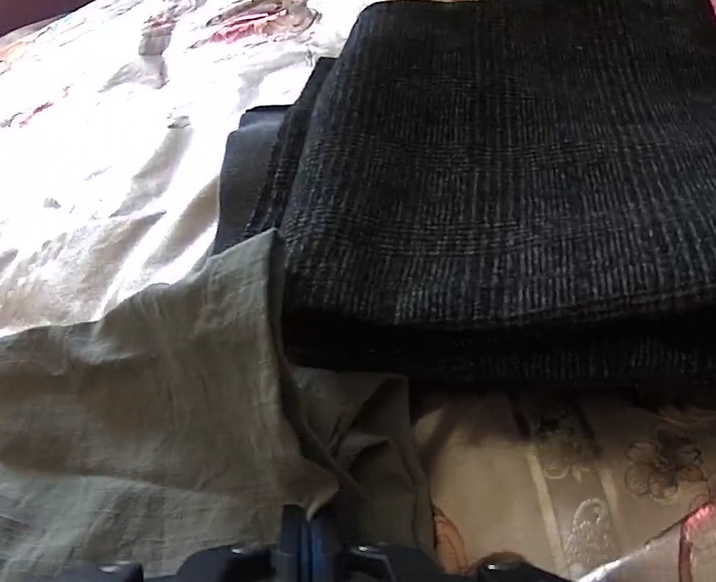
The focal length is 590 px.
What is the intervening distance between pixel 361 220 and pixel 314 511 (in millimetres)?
91

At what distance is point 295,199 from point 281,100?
0.21 m

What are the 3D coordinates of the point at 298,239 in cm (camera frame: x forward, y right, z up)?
(18.0, -1.8, 1.6)

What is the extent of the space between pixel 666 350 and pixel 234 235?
0.16m

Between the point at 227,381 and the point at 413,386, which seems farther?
the point at 413,386

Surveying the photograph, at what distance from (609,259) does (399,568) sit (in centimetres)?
9.9

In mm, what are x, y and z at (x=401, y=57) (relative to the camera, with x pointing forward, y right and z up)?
(231, 19, 96)

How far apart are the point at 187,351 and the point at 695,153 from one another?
6.55 inches

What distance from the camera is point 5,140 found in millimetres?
545

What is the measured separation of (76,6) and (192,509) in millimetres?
2184

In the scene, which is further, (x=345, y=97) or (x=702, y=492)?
(x=345, y=97)

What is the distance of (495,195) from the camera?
18.2 centimetres

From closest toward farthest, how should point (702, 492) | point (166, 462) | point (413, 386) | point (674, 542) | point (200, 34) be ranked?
point (674, 542), point (702, 492), point (166, 462), point (413, 386), point (200, 34)

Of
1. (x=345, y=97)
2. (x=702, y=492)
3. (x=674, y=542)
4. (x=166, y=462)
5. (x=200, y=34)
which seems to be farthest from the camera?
(x=200, y=34)

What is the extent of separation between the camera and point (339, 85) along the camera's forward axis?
0.23 meters

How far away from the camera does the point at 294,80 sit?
401 millimetres

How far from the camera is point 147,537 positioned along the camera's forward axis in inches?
5.51

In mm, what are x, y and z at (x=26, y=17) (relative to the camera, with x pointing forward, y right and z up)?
(1745, -1145, 1040)

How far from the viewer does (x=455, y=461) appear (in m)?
0.15

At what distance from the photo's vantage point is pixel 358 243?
6.93 inches

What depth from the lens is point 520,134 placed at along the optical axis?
19.9 centimetres

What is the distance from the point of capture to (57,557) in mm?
137
